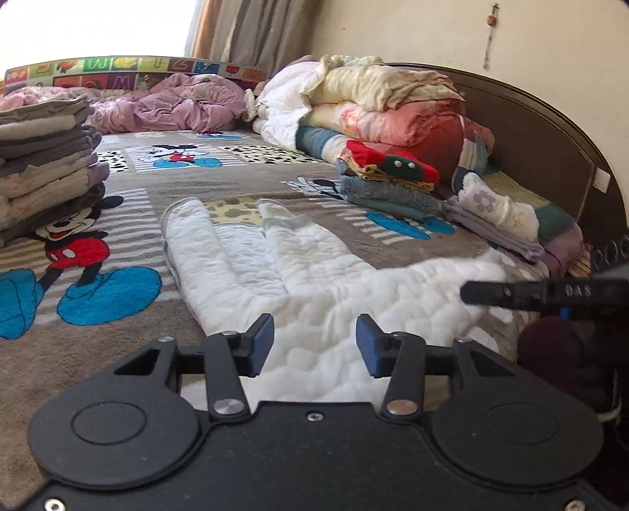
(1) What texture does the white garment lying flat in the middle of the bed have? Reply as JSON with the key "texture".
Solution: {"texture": "quilted"}
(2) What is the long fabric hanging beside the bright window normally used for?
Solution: It is a curtain, used to block light and give privacy.
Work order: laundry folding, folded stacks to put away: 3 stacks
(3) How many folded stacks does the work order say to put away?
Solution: 3 stacks
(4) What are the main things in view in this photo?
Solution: A bed with a cartoon-print cover, stacks of folded clothes and bedding, a white quilted garment, a curtain by a bright window, and a black gripper.
(5) Please report the distance between the lens and the bed at pixel (236,185). Report lengths in mm. No need to be exact. Spell it out.
Solution: Five hundred fifty-nine millimetres.
